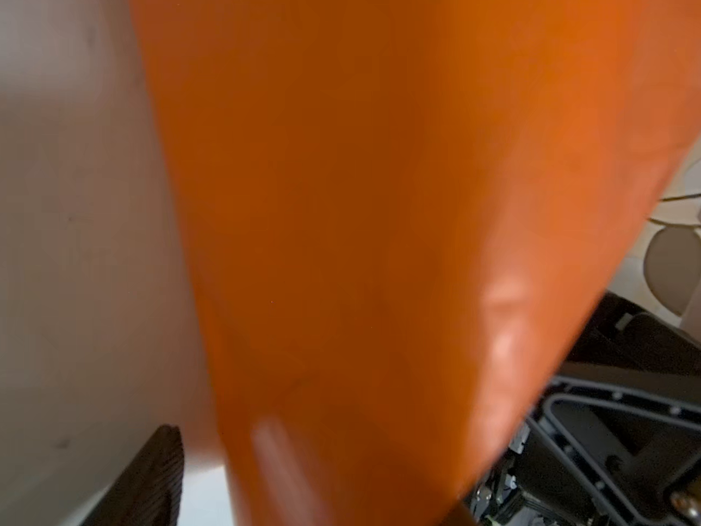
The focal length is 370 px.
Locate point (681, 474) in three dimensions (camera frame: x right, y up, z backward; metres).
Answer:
(0.112, -0.068, -0.154)

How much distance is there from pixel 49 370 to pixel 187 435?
0.146 ft

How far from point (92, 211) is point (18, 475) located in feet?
0.181

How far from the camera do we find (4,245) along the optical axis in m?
0.057

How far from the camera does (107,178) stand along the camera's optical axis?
68 millimetres

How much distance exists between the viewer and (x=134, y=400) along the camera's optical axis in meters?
0.085

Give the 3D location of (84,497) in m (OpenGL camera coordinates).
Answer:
(-0.065, -0.054, -0.081)

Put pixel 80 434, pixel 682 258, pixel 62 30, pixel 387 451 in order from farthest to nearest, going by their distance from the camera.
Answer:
pixel 682 258 → pixel 387 451 → pixel 80 434 → pixel 62 30

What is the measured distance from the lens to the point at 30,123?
55 mm

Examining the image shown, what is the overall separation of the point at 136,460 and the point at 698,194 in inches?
26.98

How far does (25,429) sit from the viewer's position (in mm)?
67

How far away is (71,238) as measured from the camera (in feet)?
0.215

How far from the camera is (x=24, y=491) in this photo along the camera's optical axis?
0.228ft

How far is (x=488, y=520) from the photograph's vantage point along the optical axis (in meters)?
0.345

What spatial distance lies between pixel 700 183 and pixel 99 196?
0.687m

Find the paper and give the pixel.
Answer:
(384,200)

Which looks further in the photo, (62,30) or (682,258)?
(682,258)

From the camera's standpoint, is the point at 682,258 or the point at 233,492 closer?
the point at 233,492
